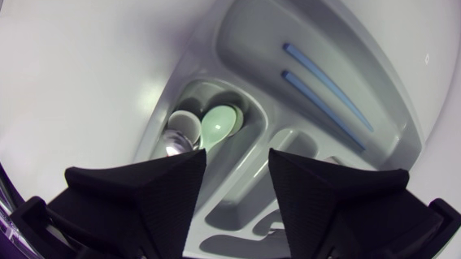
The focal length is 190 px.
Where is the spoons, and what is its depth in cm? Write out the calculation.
Pixel: (206, 127)
Edges: (204, 115), (226, 137)
Span in the image = sqrt((226 - 204)^2 + (137 - 115)^2) = 31 px
Actual span: about 2.4 cm
Depth = focal length * actual span / span in the image = 190 * 2.4 / 31 = 14.7 cm
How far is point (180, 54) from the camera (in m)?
0.13
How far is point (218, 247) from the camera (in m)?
0.18
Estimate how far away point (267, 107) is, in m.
0.11
